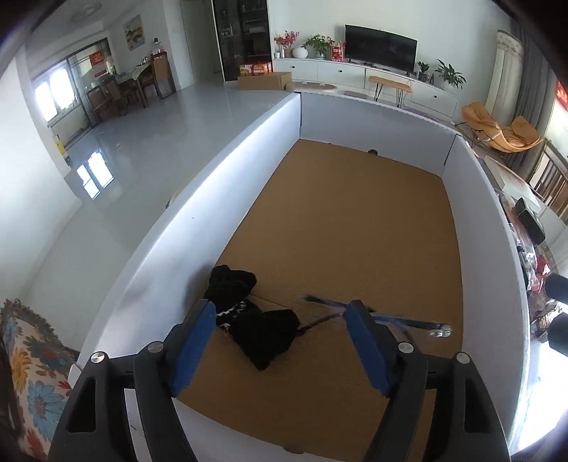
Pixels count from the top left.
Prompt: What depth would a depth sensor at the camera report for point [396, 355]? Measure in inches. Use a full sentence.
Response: Relative to the camera, point [396, 355] sits at a depth of 2.6 inches.

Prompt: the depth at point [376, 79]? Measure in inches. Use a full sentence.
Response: Judging by eye, point [376, 79] is 66.8 inches from the camera.

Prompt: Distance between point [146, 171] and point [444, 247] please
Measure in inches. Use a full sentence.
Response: The estimated distance from point [444, 247] to point [146, 171] is 70.1 inches.

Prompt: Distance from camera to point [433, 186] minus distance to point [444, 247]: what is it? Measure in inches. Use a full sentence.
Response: The depth of point [433, 186] minus the depth of point [444, 247] comes out to 2.7 inches.

